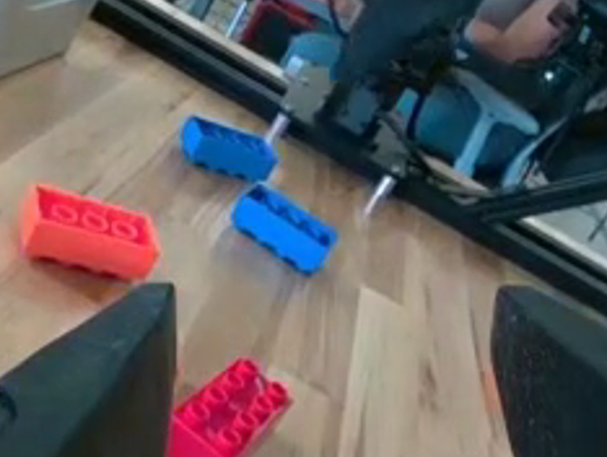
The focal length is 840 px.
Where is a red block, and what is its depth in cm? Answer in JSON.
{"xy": [224, 421], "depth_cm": 34.1}
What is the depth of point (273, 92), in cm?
77.2
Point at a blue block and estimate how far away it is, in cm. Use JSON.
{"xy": [271, 216], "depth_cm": 53.3}
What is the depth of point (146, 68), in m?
0.706
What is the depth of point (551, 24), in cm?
52.8
